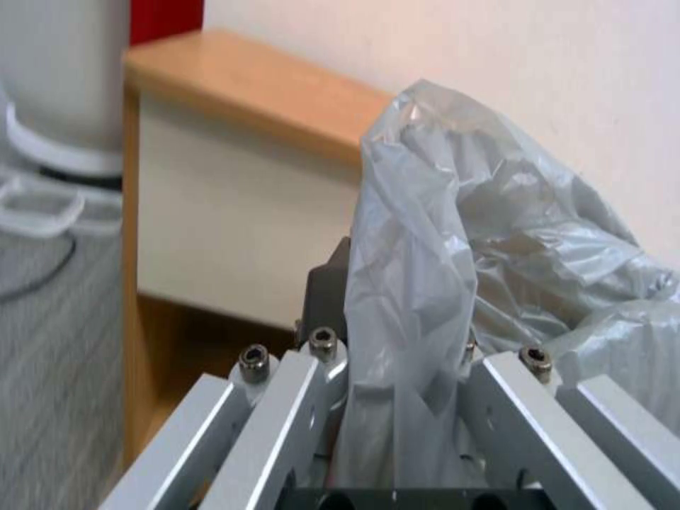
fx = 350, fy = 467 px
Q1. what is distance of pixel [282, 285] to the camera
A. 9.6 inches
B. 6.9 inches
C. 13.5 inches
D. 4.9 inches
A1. C. 13.5 inches

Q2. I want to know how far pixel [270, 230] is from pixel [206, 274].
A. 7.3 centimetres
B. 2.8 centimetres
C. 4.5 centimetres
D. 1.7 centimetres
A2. A. 7.3 centimetres

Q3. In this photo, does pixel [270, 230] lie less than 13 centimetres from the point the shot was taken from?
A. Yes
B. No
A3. B. No

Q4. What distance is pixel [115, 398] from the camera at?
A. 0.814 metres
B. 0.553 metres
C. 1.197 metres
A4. B. 0.553 metres

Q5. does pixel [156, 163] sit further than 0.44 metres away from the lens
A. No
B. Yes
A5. A. No

